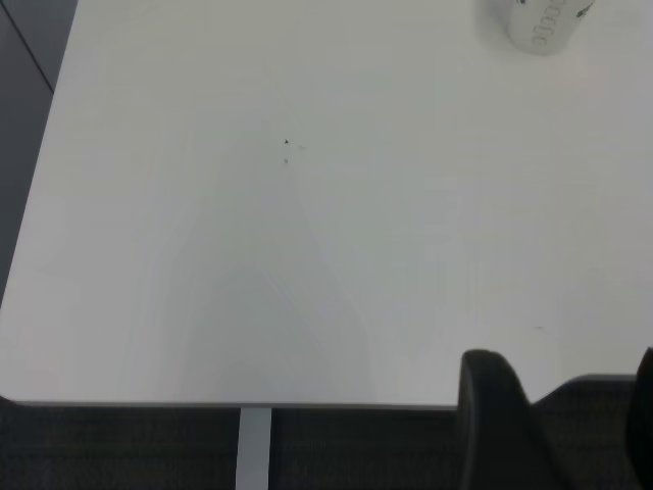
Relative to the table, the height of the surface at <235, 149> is 0.0 centimeters.
